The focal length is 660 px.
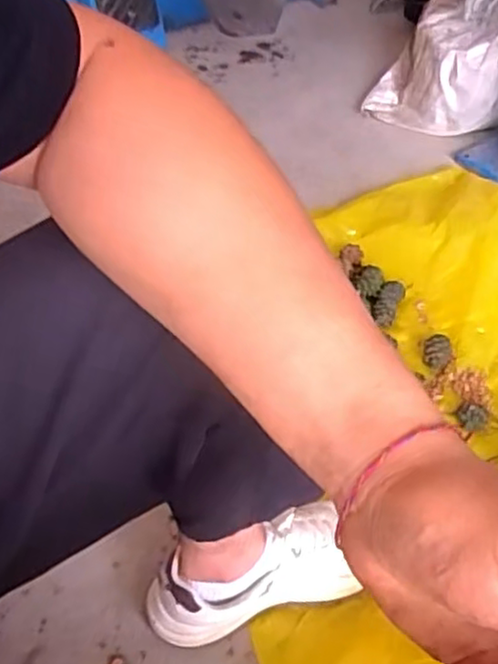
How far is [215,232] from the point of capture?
0.273m

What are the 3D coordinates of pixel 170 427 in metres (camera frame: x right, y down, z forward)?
(-0.044, 0.057, 0.403)

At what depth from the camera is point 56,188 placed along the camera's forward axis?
12.23 inches

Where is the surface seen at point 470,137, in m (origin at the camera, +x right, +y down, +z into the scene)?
(0.447, -0.392, 1.281)

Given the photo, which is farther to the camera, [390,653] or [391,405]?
[390,653]

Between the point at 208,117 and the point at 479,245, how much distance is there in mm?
791

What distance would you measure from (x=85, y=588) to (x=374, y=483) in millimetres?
623

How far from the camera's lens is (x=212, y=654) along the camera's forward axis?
0.708 m

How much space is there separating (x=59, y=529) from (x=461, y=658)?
10.48 inches

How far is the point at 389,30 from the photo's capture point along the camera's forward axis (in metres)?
1.615

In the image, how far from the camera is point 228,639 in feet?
2.349

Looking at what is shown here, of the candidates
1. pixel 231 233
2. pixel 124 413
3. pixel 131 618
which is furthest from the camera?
pixel 131 618

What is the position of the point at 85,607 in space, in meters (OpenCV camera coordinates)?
(-0.169, 0.296, 0.744)

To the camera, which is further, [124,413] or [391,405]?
[124,413]

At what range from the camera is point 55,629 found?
73.3 cm

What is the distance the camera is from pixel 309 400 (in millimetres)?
244

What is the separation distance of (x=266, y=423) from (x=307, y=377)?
0.111ft

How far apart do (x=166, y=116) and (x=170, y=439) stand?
0.644ft

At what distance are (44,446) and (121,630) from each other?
414mm

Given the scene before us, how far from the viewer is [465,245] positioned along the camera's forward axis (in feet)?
3.314

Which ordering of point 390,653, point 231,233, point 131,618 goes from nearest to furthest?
point 231,233 → point 390,653 → point 131,618

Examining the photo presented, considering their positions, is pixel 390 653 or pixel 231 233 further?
pixel 390 653

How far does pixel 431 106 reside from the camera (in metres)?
1.300
